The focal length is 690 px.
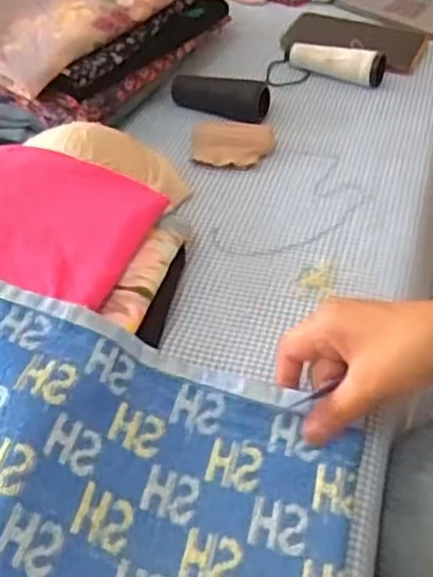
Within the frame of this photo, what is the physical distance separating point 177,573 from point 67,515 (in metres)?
0.069

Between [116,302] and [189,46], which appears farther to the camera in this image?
[189,46]

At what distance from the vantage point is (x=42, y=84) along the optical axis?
2.073 ft

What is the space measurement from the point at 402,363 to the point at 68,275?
24.3 centimetres

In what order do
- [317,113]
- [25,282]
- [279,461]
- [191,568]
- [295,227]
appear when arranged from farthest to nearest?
[317,113] > [295,227] > [25,282] > [279,461] > [191,568]

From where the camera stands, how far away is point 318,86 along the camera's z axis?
0.758 meters

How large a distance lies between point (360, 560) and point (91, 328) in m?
0.217

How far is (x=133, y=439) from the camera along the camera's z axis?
458 millimetres

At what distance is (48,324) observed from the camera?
47.9cm

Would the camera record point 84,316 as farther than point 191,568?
Yes

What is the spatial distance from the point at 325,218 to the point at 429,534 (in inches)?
10.39

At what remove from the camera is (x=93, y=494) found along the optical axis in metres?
0.430

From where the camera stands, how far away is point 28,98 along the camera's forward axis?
2.084ft

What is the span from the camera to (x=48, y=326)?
1.570 ft

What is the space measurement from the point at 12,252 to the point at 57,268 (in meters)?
0.035

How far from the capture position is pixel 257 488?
0.443m

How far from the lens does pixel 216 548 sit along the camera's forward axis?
41.9 centimetres

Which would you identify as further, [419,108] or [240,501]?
[419,108]

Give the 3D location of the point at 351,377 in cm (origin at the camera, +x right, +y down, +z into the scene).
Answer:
(8.1, 5.1, 42.5)

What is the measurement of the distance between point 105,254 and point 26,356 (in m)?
0.099

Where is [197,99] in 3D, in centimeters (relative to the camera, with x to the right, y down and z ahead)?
(-2.0, -19.9, 71.1)

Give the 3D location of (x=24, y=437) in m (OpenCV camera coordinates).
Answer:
(-0.110, 0.084, 0.425)

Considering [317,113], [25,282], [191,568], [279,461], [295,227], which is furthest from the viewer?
[317,113]
